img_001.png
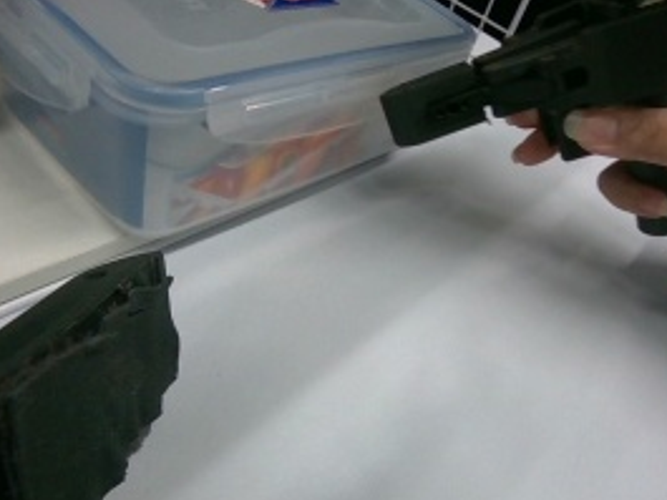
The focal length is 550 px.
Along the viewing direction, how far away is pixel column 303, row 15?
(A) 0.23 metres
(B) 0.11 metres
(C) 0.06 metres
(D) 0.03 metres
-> A
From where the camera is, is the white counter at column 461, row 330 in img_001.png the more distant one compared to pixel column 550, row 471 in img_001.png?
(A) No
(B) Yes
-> B
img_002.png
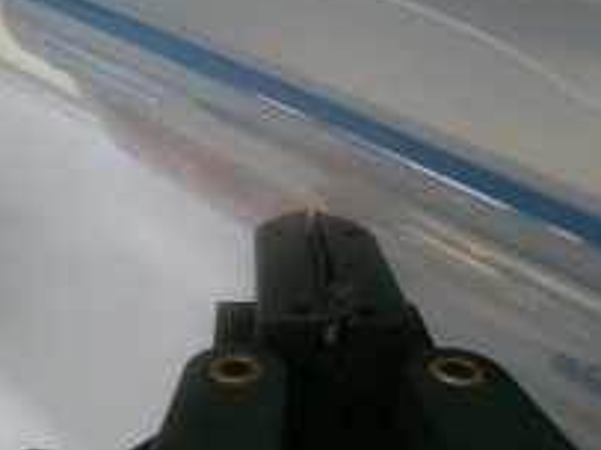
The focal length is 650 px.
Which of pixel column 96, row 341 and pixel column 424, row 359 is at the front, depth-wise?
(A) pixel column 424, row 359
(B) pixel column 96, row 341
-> A
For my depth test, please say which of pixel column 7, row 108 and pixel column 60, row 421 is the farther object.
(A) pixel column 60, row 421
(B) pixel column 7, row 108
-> B
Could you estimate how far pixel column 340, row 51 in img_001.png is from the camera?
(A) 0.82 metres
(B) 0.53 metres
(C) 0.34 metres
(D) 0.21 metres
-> D
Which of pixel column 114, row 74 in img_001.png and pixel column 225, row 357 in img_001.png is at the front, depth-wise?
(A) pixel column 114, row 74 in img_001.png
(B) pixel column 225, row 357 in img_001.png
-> A
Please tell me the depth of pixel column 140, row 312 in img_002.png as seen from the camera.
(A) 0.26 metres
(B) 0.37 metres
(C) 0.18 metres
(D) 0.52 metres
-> C
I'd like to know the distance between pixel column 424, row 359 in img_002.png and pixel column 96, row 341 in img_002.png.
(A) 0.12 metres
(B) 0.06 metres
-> A
